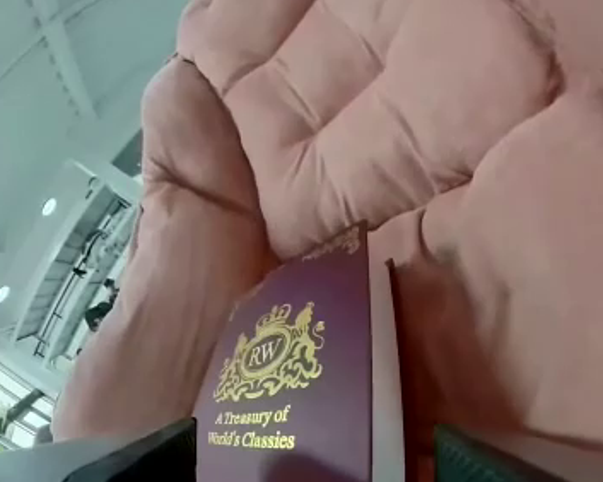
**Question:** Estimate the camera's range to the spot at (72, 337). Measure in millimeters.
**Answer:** About 2321 mm from the camera.

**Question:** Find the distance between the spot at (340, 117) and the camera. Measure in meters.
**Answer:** Looks like 0.283 m.

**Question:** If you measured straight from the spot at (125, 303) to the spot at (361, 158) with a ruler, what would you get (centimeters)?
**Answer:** Looks like 30.3 cm.

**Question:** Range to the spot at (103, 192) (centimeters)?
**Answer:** 249.9 cm.

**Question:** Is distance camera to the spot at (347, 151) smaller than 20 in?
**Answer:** Yep

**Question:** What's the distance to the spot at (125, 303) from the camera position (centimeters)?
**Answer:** The depth is 26.3 cm.

